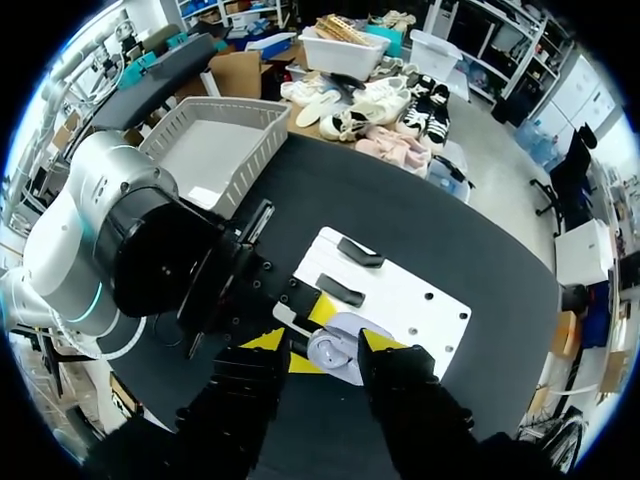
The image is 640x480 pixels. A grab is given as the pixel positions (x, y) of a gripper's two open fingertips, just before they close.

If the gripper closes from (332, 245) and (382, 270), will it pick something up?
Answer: Yes

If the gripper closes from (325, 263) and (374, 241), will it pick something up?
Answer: Yes

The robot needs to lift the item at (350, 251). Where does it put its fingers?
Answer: [[352, 268], [364, 244]]

